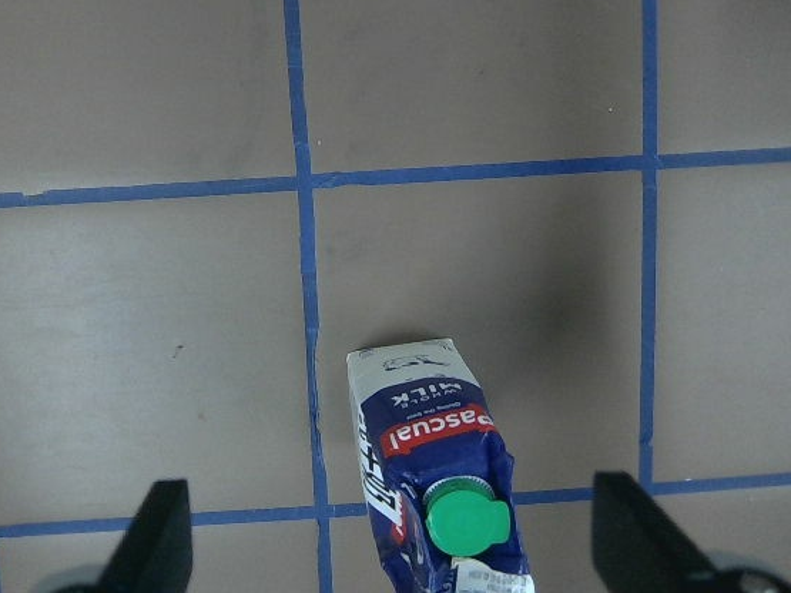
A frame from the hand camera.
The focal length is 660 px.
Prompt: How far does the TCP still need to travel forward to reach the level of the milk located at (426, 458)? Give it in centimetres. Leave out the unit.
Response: 12.9

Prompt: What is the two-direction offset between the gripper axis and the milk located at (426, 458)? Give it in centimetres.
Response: 2.7 right, 4.8 down

